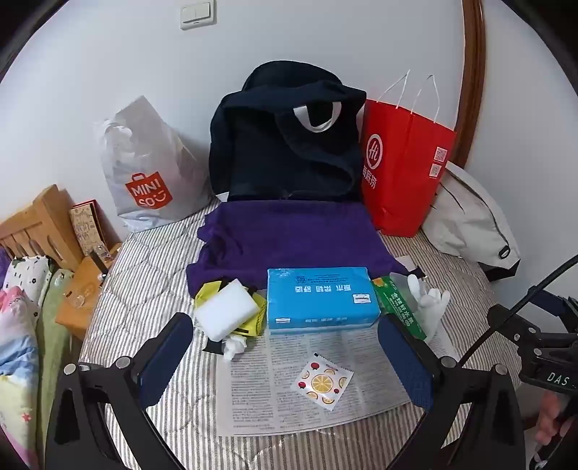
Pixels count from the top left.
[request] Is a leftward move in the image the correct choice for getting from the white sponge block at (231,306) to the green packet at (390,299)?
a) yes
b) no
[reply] b) no
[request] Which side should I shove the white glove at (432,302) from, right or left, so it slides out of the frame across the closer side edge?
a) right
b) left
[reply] b) left
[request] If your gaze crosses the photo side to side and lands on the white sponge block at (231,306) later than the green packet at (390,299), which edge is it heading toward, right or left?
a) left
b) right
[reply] a) left
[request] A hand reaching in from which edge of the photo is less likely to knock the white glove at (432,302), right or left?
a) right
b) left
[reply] b) left
